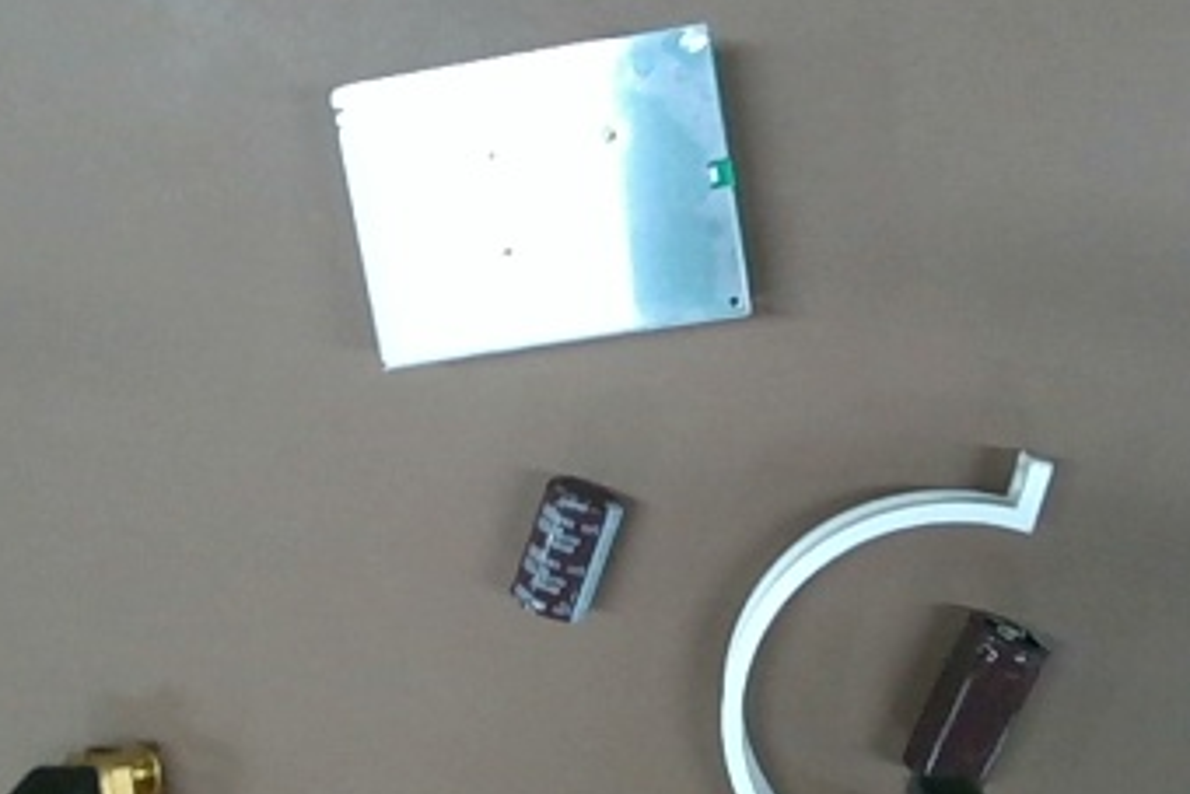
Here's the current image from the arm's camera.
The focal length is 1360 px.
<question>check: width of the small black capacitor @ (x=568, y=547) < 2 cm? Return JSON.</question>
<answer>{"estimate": false}</answer>
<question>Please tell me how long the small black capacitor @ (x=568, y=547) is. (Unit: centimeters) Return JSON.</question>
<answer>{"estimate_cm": 5.2}</answer>
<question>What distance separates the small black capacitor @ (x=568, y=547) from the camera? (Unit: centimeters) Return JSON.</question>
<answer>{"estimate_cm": 48.7}</answer>
